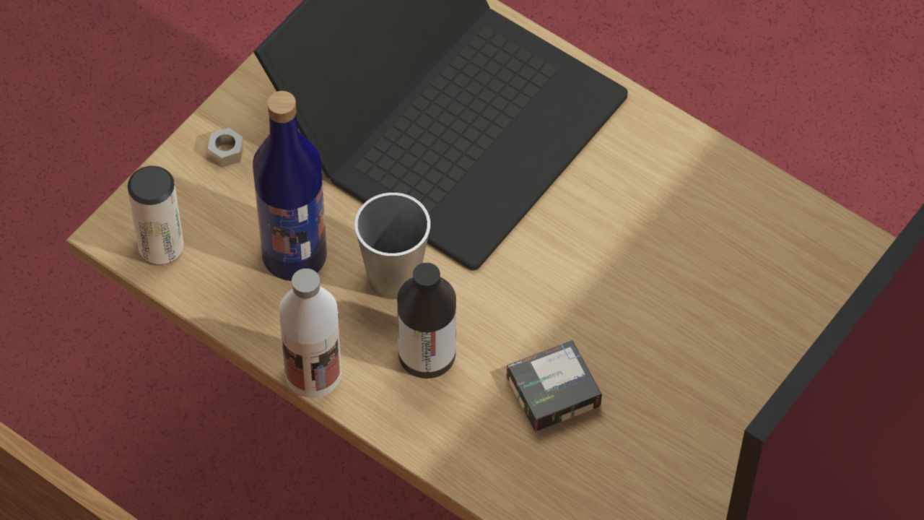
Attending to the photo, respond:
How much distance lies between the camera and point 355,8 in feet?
10.087

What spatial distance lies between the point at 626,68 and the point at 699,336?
41.85 inches

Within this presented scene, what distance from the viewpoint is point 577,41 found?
4.013m

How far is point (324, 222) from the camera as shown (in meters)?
2.986

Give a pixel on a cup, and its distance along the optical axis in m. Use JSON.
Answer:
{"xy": [391, 240], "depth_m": 3.020}

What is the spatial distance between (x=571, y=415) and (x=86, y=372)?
3.297 feet

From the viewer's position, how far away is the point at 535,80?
3.170 meters

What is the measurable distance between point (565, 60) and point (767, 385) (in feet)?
1.640

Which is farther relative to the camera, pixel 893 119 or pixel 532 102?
pixel 893 119

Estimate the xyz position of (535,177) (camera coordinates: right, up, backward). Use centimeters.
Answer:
(8.7, 9.8, -309.5)

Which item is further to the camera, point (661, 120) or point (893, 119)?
point (893, 119)

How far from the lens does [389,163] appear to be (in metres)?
3.103

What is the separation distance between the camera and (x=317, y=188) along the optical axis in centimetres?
290.3

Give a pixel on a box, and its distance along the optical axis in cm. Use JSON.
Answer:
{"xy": [554, 386], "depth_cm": 292.4}

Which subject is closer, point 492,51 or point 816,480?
point 816,480

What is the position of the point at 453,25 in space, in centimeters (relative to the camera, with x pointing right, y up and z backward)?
(-1.0, 28.7, -319.2)

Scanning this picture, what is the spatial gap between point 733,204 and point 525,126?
267 millimetres

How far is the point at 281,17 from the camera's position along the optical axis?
4.033m

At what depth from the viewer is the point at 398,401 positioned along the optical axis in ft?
9.660
